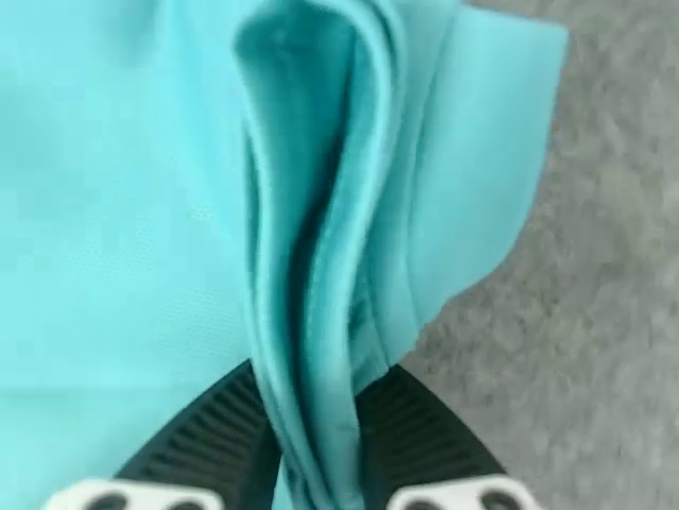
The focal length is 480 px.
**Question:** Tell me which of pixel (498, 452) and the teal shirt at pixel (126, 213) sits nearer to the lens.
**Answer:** teal shirt at pixel (126, 213)

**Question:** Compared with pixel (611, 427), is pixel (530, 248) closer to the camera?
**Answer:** Yep

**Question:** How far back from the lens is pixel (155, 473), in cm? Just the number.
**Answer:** 7.8

